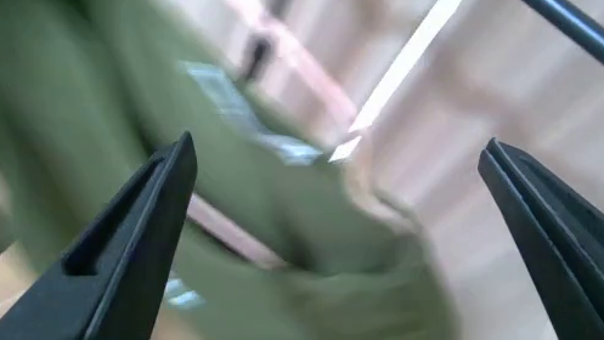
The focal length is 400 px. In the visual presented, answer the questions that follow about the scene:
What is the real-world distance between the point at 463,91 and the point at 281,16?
1.424 feet

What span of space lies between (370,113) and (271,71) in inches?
11.26

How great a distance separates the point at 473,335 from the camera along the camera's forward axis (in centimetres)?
88.7

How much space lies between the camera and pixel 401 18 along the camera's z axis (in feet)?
2.27

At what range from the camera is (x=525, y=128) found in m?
0.64

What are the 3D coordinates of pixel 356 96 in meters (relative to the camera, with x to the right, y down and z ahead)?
(0.116, -0.154, 0.828)

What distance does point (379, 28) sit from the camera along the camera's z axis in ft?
2.40

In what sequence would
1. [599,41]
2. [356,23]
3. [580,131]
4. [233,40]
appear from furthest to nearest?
[233,40], [356,23], [580,131], [599,41]

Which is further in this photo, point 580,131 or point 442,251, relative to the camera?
point 442,251

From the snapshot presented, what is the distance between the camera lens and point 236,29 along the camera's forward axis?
3.288ft

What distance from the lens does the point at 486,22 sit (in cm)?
60.6

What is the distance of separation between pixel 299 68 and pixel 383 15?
0.25 metres

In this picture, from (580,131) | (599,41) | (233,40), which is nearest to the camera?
(599,41)

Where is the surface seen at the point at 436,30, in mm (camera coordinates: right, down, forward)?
(229, -235, 659)

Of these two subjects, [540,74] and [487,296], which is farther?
[487,296]

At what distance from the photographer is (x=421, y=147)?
2.604 ft

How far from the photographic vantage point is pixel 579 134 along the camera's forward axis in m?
0.58

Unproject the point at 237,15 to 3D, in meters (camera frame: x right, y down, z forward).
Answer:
(-0.159, -0.384, 0.981)

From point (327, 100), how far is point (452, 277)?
48.8 cm

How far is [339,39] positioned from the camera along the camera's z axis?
2.633ft

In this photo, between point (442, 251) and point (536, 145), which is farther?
point (442, 251)

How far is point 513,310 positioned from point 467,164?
322 mm

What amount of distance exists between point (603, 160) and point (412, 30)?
36.4 cm
